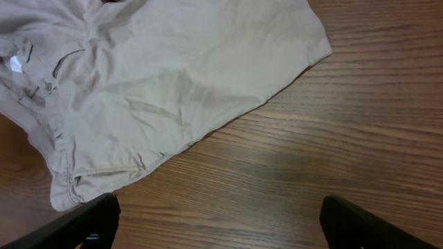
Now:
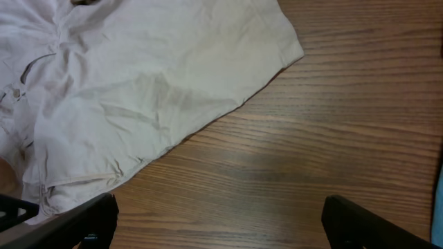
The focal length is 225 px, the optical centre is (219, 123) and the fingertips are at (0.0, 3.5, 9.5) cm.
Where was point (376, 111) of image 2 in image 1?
[409, 112]
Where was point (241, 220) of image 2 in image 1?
[260, 219]
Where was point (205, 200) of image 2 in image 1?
[225, 197]
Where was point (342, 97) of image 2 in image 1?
[372, 97]
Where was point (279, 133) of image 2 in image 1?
[302, 132]
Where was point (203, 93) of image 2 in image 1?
[226, 90]
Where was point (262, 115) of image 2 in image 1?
[286, 114]
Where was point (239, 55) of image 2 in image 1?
[263, 52]
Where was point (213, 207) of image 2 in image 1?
[232, 204]
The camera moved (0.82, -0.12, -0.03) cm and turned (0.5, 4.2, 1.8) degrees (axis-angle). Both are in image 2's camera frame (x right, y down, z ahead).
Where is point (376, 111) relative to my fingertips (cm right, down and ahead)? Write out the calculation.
Same point in image 1: (409, 112)
Lens distortion: small
Corrected for the turn = (409, 112) rotated by (-0.5, -4.2, -1.8) degrees = (382, 109)
Shift in x = 382 - 376 = 6 px, too small to triangulate
Estimated depth ~ 27.5 cm
Right of the camera ~ 19.4 cm
Down from the camera ~ -1.6 cm
Offset = (right, down, depth) - fingertips = (19.4, -1.6, 27.5) - (0.0, 3.5, 9.5) = (19.4, -5.1, 18.0) cm
Between the fingers? no
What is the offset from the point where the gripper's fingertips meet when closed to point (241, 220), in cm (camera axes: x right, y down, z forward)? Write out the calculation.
Same point in image 1: (260, 219)
Lens distortion: small
Corrected for the turn = (260, 219) rotated by (-0.5, -4.2, -1.8) degrees = (246, 219)
Shift in x = 246 - 241 = 5 px, too small to triangulate
Estimated depth ~ 31.5 cm
Right of the camera = (x - centre x) * depth / focal length = (241 - 219) * 31.5 / 225 = 3.1 cm
Down from the camera = (y - centre y) * depth / focal length = (220 - 123) * 31.5 / 225 = 13.6 cm
Offset = (right, down, depth) - fingertips = (3.1, 13.6, 31.5) - (0.0, 3.5, 9.5) = (3.1, 10.1, 22.0) cm
Between the fingers? no
